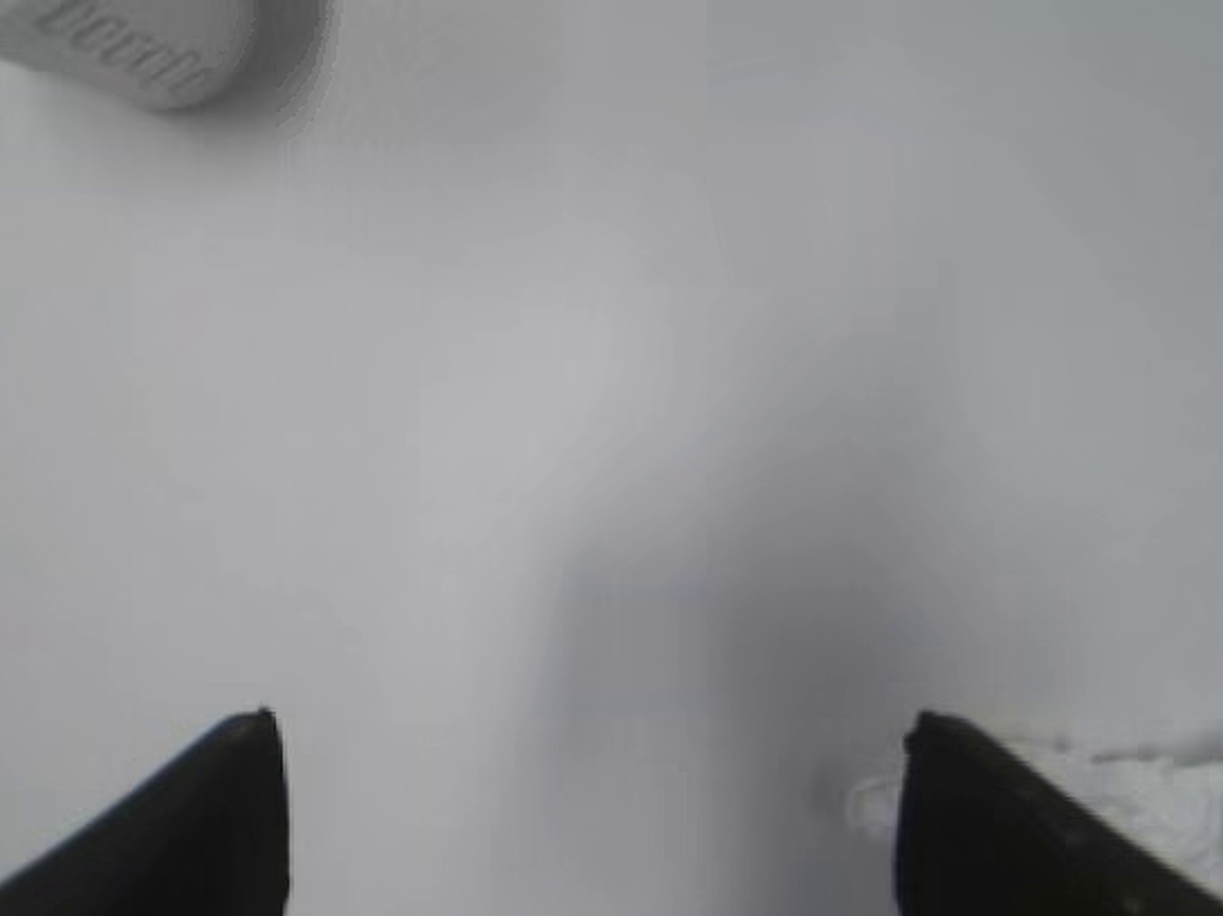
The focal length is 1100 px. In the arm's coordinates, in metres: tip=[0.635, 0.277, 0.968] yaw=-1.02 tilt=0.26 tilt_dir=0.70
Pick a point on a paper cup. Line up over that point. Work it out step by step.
Paper cup: pixel (167, 55)
Where the gripper would land: (607, 551)
Offset right in the picture: about -0.108 m
Offset up in the picture: about 0.126 m
Picture right, in the arm's axes = (cos(yaw), sin(yaw)) = (cos(-1.02), sin(-1.02)) = (0.523, -0.852)
Picture up, in the arm's axes = (-sin(yaw), cos(yaw)) = (0.852, 0.523)
Move = offset right * picture right + offset up * picture up = -0.108 * (0.523, -0.852) + 0.126 * (0.852, 0.523) = (0.051, 0.158) m
New position = tip + move = (0.635, 0.277) + (0.051, 0.158) = (0.686, 0.435) m
Distance to move = sqrt(0.051^2 + 0.158^2) = 0.166 m
Lined up before moving (within 0.02 m)? 0.166 >= 0.02, so no
